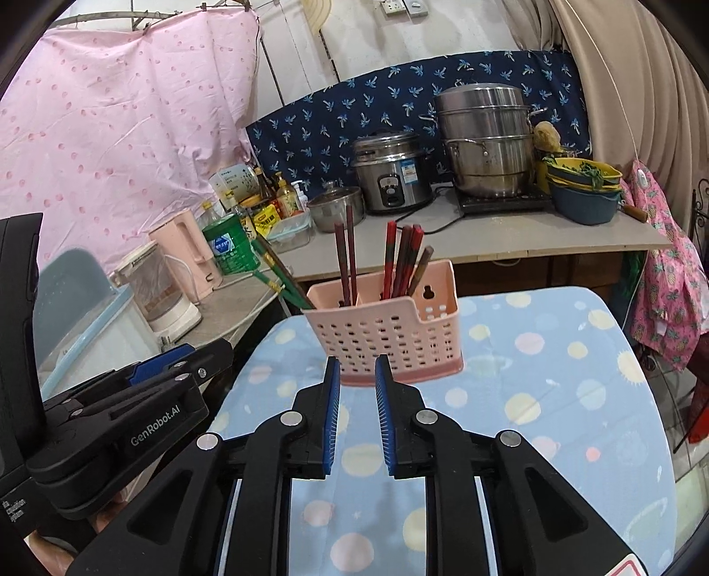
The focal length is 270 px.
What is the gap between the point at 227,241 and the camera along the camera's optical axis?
2.372ft

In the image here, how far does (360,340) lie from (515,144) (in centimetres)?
64.4

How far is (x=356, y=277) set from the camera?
0.359 m

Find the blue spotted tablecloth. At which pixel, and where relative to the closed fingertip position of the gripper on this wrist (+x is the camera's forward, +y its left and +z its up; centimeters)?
(532,399), offset (14.6, -21.9, -9.1)

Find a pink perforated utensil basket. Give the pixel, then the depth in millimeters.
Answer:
(386,337), 334 millimeters

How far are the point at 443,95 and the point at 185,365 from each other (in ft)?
2.620

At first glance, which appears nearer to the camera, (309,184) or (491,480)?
(491,480)

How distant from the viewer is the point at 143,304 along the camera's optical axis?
59.4cm

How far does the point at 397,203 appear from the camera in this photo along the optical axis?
2.684 feet

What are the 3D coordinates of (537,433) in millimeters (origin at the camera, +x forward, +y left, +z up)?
(237, -208, -157)

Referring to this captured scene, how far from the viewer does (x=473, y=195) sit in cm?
70.4

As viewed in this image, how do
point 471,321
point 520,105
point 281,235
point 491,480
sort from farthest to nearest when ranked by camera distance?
point 281,235, point 520,105, point 471,321, point 491,480

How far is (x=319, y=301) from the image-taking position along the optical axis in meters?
0.380

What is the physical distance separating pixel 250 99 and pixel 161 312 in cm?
106.4

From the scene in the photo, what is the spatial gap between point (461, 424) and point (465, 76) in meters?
1.089

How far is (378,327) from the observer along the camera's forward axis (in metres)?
0.320

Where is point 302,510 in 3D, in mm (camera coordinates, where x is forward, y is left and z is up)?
(247, 63, -249)

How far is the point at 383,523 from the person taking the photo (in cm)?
21.5

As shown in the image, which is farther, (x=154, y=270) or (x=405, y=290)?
(x=154, y=270)
